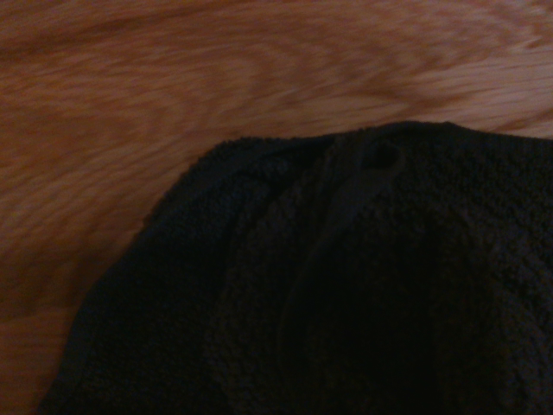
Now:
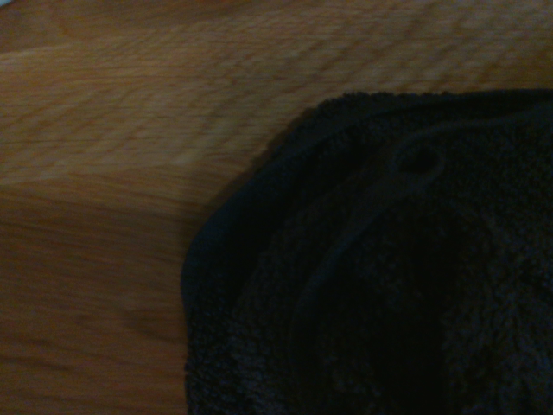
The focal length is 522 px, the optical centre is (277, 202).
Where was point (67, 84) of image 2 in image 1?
out of view
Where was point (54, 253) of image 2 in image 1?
out of view
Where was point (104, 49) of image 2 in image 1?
out of view
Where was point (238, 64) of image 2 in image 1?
out of view
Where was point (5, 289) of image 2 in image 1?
out of view
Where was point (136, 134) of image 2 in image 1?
out of view
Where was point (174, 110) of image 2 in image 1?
out of view
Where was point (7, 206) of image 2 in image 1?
out of view
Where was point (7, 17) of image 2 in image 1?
out of view
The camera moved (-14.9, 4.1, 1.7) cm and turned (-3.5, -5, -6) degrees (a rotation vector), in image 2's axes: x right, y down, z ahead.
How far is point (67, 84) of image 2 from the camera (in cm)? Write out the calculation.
In image 1: out of view, so can't triangulate
Estimated depth ≈ 18.3 cm
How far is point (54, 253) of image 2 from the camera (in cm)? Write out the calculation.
In image 1: out of view, so can't triangulate
Estimated depth ≈ 17.9 cm
